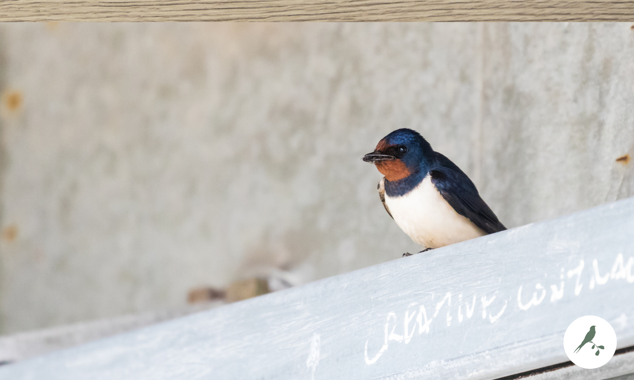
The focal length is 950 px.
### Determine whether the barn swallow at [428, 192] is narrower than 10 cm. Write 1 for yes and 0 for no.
1

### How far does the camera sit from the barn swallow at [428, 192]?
About 18.7 in.

